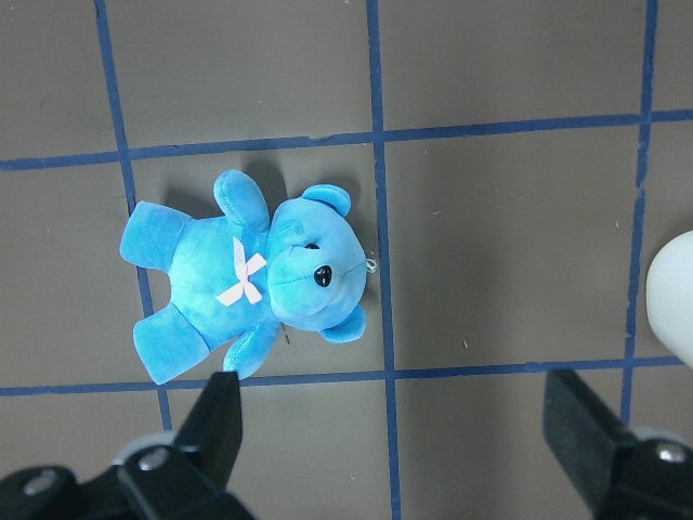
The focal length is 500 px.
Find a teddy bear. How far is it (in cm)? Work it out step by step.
Pixel: (246, 275)
Endpoints: (217, 178), (265, 358)
Span in the image = √((265 − 217)² + (358 − 178)²) = 186 px
True span ≈ 15.6 cm
Distance = focal length × true span / span in the image = 500 × 15.6 / 186 = 41.9 cm
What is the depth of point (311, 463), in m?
0.51
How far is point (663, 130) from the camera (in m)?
0.45
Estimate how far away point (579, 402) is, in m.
0.12
